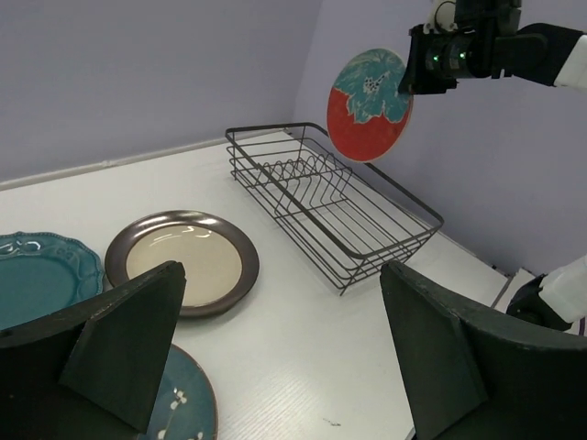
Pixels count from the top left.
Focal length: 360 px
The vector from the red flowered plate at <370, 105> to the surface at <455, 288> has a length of 38 cm.
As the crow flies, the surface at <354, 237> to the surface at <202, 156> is 40 cm.
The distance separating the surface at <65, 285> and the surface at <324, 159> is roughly 61 cm.
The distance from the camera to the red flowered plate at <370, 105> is 61 cm.
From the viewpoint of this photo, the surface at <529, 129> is 69 cm away.
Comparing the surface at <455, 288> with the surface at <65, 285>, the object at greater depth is the surface at <455, 288>.
